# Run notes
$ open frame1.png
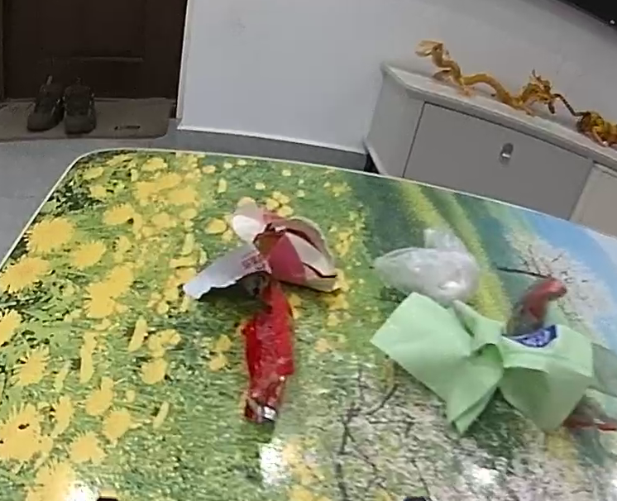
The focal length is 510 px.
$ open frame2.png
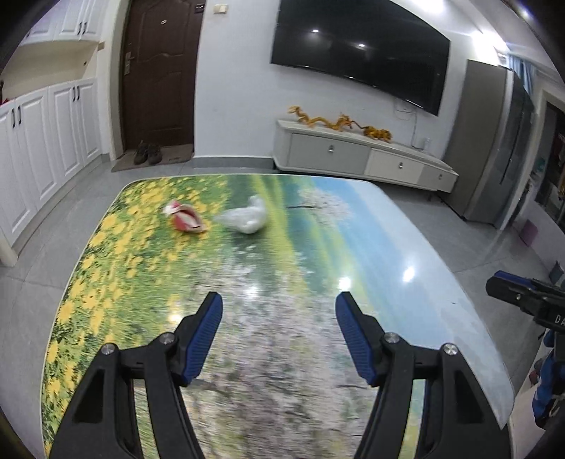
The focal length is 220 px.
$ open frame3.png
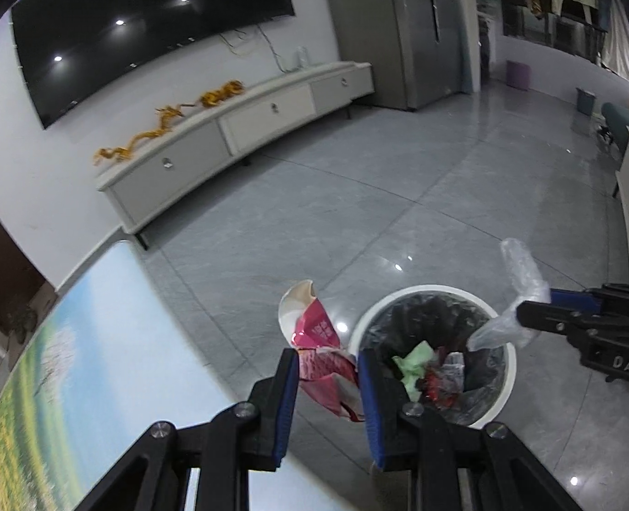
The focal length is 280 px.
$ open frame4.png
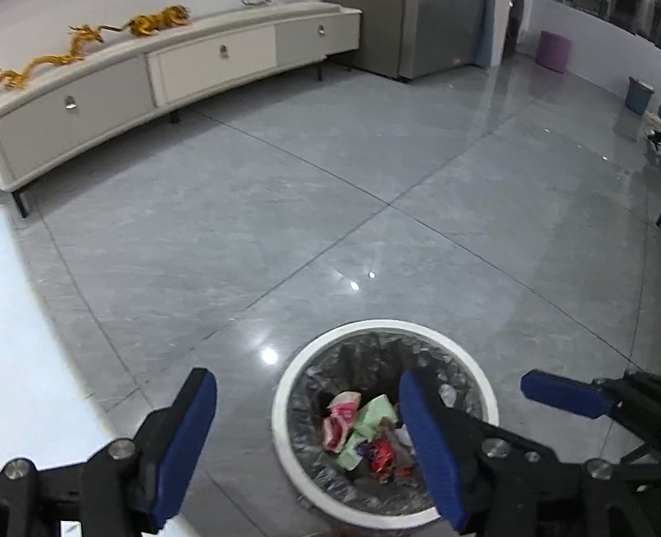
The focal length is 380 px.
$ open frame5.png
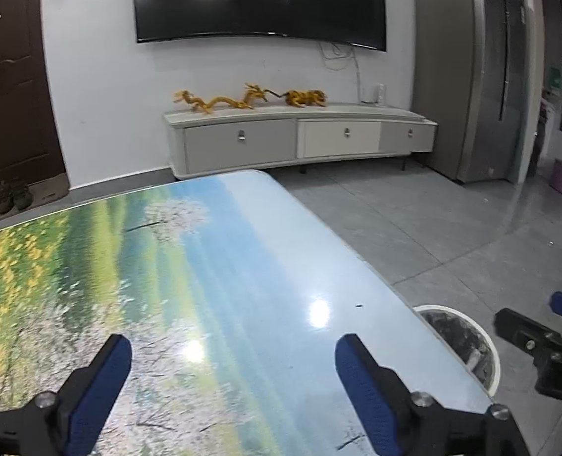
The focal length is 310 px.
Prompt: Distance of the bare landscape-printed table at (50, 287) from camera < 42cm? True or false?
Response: True.

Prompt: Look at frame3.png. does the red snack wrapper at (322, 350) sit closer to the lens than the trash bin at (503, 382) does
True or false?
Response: True.

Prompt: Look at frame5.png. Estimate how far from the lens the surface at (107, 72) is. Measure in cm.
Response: The image puts the surface at (107, 72) at a depth of 122.3cm.

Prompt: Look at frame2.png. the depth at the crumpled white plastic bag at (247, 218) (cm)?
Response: The camera sees the crumpled white plastic bag at (247, 218) at a depth of 28.1cm.

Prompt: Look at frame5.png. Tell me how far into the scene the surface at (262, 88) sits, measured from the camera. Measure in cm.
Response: Looking through the camera, the surface at (262, 88) is about 162.3cm away.

